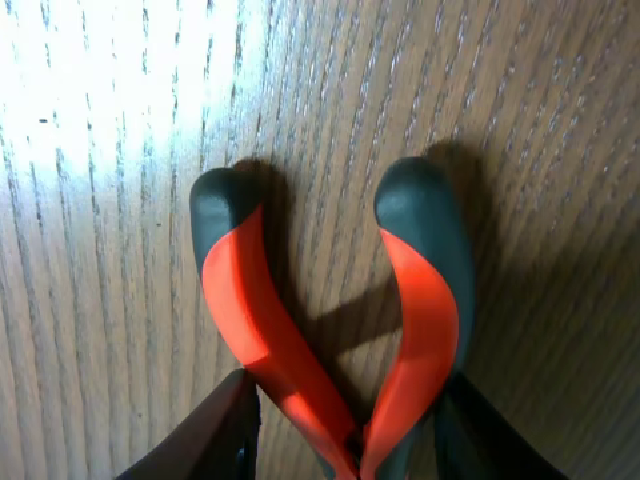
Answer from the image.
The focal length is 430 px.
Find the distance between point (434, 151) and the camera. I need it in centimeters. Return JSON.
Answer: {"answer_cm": 7.8}
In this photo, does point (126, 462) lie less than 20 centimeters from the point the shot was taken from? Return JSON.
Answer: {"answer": true}
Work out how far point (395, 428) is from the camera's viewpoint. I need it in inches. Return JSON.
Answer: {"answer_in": 3.4}
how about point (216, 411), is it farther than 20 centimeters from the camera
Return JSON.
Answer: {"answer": false}
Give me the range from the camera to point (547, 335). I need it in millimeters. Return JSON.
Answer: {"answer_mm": 91}
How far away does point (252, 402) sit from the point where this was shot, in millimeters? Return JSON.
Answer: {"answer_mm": 77}
